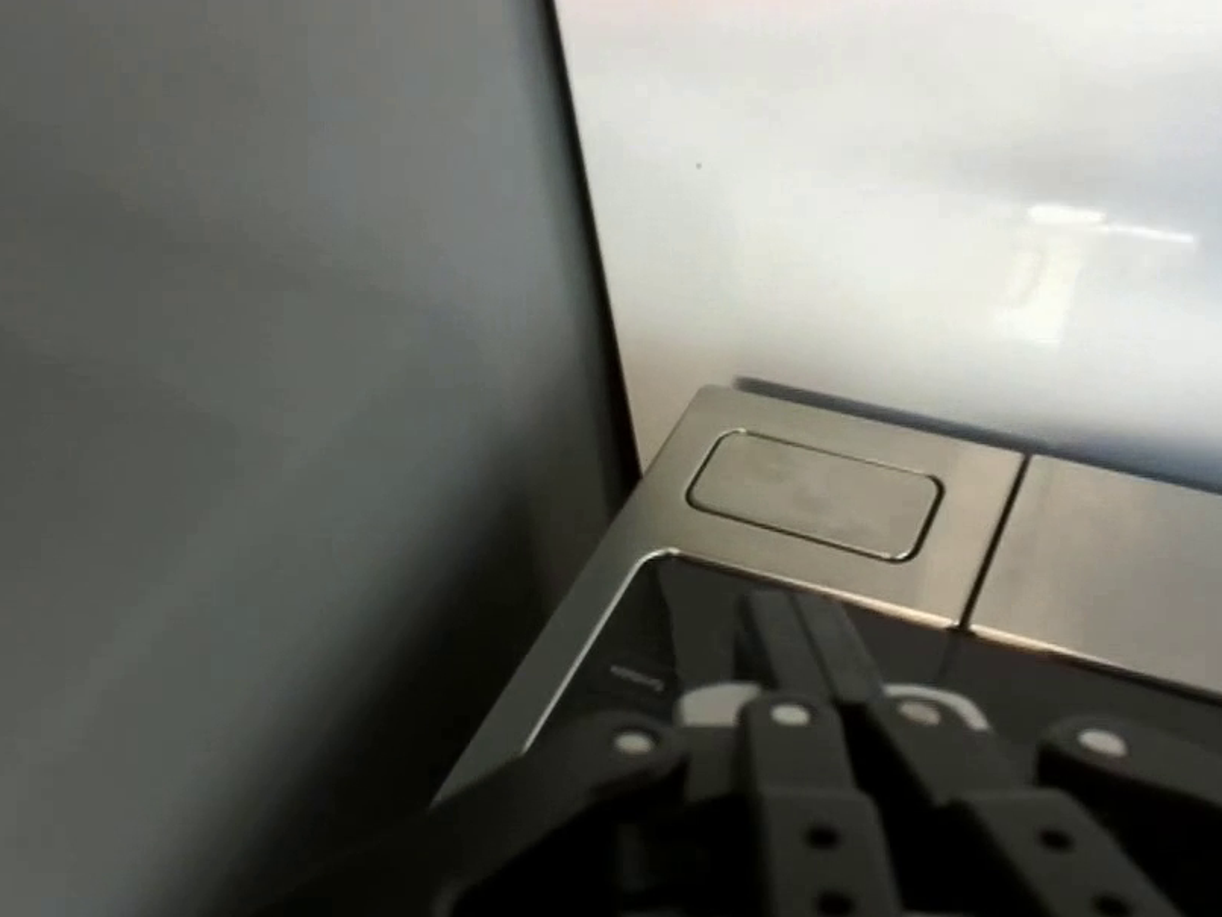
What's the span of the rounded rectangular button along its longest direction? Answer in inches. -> It measures roughly 2.5 in.
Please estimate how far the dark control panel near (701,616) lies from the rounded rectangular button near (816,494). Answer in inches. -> It comes to 2.0 in.
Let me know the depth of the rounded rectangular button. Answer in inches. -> 12.0 in from the camera.
